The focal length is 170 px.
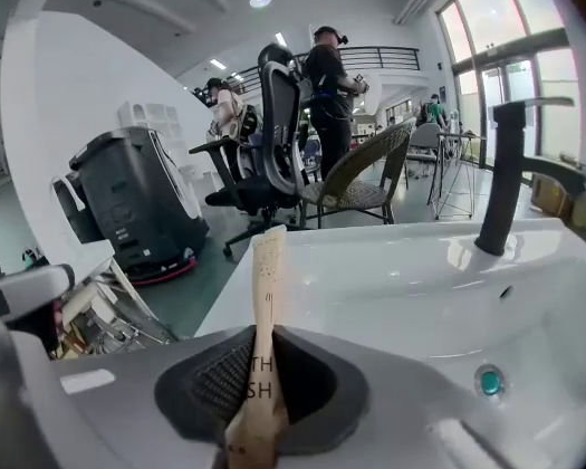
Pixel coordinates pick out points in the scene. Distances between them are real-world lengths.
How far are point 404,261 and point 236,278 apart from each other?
0.203 metres

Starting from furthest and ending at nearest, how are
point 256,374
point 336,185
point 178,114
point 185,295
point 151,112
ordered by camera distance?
point 178,114 > point 151,112 > point 185,295 > point 336,185 > point 256,374

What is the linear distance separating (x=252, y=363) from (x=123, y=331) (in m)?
1.213

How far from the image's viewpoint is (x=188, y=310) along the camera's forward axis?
0.715 meters

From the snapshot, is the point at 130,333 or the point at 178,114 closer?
the point at 130,333

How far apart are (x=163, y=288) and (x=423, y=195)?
253.5cm

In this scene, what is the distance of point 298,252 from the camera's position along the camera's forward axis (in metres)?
0.224

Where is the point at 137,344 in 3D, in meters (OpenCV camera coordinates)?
(-0.808, 0.587, 0.568)

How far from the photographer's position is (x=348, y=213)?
4.937 ft

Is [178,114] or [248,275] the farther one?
[178,114]

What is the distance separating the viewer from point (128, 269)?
2.846 ft

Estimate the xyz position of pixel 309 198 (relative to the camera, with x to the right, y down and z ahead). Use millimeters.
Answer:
(69, -146, 680)

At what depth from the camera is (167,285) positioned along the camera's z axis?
0.912 m

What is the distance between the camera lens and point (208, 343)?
67 millimetres

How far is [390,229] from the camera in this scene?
0.732 ft

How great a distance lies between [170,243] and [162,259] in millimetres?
120

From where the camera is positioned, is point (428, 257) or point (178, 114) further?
point (178, 114)

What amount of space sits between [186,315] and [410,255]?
916 mm

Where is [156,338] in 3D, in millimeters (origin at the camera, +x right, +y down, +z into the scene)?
(-694, 545, 616)

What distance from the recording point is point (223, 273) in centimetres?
96.7

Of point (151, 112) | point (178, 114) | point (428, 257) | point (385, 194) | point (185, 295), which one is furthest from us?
point (178, 114)

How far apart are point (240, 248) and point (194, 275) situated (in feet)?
1.238

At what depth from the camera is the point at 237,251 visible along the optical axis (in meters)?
1.171
